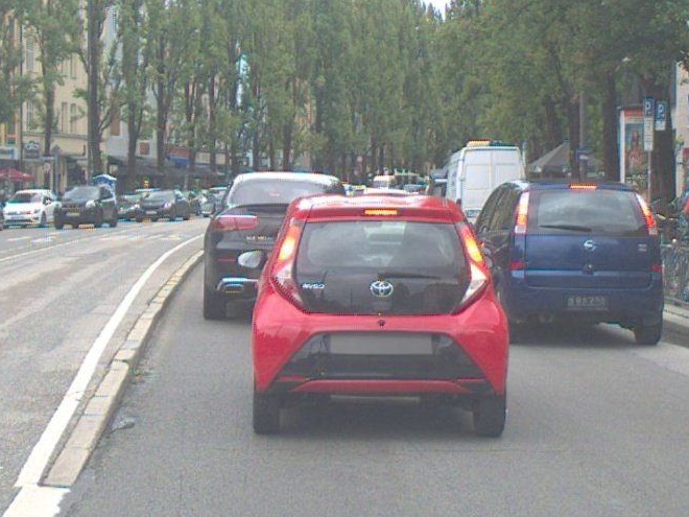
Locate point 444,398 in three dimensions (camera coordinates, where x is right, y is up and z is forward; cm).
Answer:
(62, -83, 1054)

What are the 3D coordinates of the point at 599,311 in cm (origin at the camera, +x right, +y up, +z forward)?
(245, -48, 1628)

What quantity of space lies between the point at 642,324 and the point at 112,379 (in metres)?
6.15

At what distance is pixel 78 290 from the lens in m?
22.4

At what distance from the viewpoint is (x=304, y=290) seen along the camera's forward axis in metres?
10.5

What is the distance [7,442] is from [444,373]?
2.64 m

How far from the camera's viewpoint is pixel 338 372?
407 inches

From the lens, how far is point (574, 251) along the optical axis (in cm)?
1626

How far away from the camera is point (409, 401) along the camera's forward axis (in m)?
10.6

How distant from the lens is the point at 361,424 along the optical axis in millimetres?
10746

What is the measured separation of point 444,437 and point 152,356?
5.19 meters

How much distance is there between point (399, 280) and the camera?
33.9 ft

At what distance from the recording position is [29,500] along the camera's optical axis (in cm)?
830

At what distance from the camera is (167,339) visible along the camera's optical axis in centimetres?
1650

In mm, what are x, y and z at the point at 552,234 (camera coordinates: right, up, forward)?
(2032, 227, 16495)

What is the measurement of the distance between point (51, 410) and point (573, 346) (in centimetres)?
706
